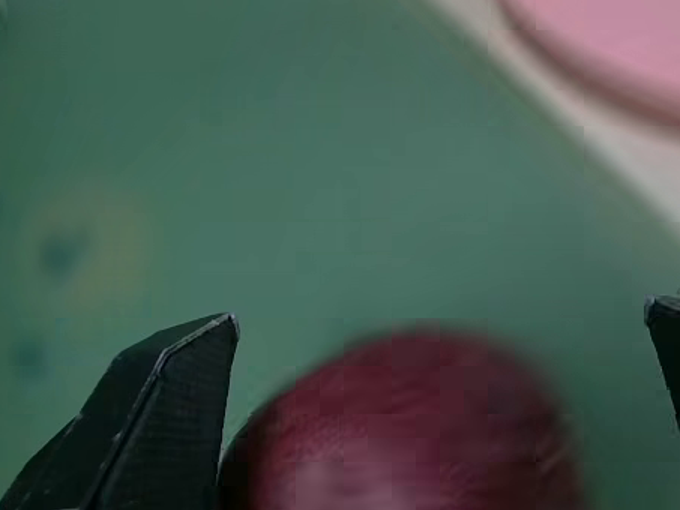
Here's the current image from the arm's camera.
What's the distance to point 63,452 from the camera position, in cm? Number only. 6.2
Please identify which of point 221,330 and point 605,129 is nearest the camera. point 221,330
Depth ordering question: point 505,51 in front of point 119,417 relative to the camera? True or false? False
Is point 449,399 nearer to the camera than point 149,492, or the other way round? point 149,492
What is the direct line distance between point 605,129 and point 221,330, in cm? Number only. 17.0
What distance is there between point 505,51 and point 119,417, in cm? Number only. 21.5
